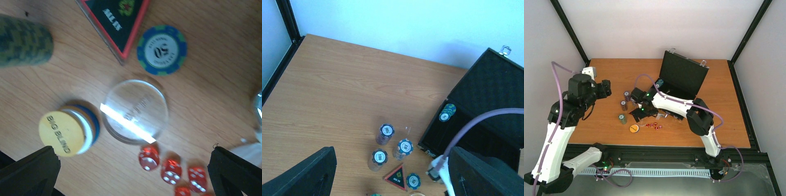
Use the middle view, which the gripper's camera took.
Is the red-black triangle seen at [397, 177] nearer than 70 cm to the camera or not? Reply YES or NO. YES
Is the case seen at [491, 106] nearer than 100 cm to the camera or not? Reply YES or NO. YES
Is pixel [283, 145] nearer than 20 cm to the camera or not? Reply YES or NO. NO
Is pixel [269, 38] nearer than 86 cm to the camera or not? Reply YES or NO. YES
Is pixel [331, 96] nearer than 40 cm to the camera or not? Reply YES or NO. NO
